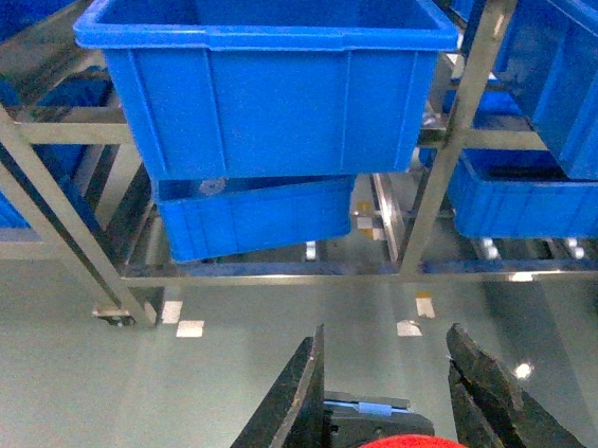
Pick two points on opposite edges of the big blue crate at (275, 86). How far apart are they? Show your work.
Actual span: about 31.2 cm
Opposite edges: (116, 86), (429, 86)
Span in pixels = 429 - 116 = 313 px
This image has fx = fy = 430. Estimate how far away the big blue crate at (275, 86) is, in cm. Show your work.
Distance = focal length * actual span / span in pixels = 430 * 31.2 / 313 = 42.9 cm
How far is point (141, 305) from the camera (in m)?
1.037
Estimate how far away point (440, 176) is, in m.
0.722
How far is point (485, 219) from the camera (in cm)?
102.0
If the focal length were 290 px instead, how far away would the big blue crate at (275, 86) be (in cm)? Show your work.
Distance = focal length * actual span / span in pixels = 290 * 31.2 / 313 = 28.9 cm
